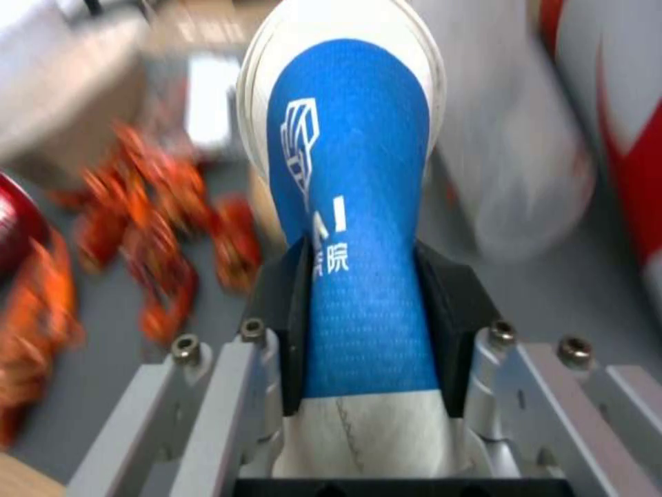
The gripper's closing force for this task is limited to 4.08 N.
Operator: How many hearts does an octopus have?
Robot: An octopus has three hearts.
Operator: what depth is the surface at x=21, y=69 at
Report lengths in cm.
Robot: 36.9
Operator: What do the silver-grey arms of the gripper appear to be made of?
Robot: Metal
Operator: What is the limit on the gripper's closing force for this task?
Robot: The closing force is limited to 4.08 N.
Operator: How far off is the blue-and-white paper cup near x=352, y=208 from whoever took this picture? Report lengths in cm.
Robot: 10.5
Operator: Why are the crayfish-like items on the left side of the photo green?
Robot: They are not green; they are reddish-orange.
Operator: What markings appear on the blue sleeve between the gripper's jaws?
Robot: A white logo and white lettering
